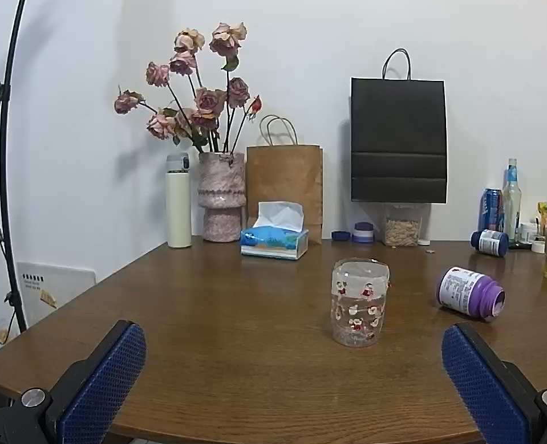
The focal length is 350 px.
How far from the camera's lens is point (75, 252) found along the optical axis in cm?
109.9

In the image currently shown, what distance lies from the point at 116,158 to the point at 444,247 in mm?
1017

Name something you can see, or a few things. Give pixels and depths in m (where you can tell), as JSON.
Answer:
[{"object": "purple bottle", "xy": [470, 291], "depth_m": 0.425}, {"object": "brown table", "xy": [237, 371], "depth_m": 0.337}, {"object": "clear glass cup", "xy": [359, 304]}]

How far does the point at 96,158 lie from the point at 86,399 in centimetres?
113.1

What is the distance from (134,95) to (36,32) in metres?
0.702

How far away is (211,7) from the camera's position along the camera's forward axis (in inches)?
36.45

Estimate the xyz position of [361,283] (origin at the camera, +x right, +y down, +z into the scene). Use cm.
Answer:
(9.4, 6.6, 36.5)

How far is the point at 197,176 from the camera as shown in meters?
0.949

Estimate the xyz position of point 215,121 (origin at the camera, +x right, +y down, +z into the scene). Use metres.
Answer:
(-0.139, -0.240, 0.812)

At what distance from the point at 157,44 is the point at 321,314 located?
0.941 meters

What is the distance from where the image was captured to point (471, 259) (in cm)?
76.2

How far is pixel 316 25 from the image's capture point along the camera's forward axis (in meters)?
0.907

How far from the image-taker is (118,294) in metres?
0.530

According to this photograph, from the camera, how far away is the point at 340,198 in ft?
3.235

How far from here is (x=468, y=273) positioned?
451mm

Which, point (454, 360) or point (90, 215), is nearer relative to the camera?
point (454, 360)

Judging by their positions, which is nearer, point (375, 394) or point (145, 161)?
point (375, 394)

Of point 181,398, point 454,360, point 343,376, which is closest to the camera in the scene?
point 454,360
